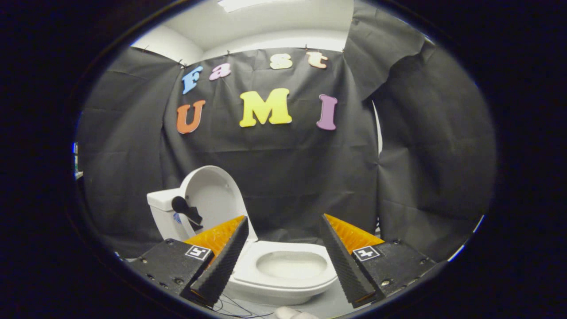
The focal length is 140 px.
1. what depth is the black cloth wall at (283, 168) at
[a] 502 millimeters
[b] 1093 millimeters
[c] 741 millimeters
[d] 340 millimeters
b
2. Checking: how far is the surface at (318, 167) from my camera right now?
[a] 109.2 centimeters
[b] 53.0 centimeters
a
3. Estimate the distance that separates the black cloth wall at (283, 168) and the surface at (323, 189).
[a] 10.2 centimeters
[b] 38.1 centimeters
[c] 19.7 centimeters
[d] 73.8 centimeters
b
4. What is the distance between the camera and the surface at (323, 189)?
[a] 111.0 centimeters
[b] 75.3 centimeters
a
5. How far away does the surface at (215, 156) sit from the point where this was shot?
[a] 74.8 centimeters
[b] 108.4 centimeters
b
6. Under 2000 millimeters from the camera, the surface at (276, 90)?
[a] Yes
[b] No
a
